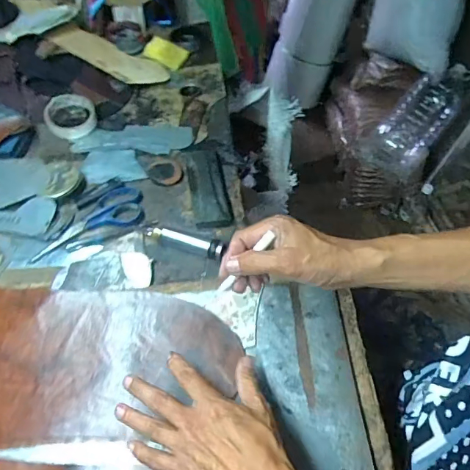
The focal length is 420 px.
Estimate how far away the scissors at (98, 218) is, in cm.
61.7
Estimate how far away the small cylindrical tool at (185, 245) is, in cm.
57.4
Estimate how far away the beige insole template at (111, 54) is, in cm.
84.3
